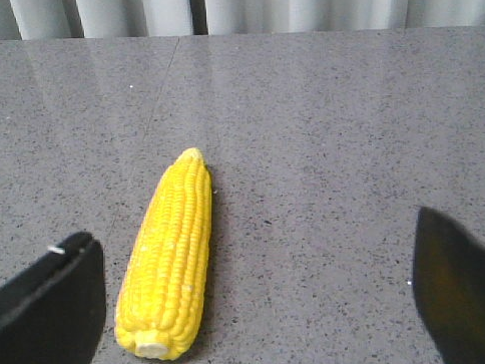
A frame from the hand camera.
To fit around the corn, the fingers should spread 4.8cm.
